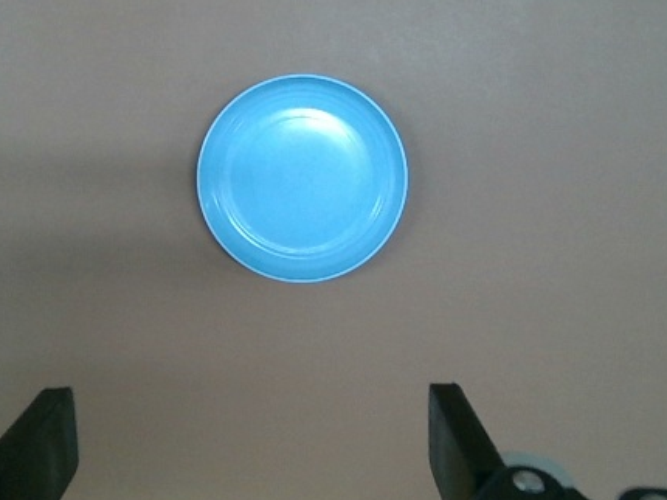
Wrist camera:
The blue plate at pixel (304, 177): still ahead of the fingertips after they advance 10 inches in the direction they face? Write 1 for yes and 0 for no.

1

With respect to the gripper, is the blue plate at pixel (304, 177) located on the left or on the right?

right

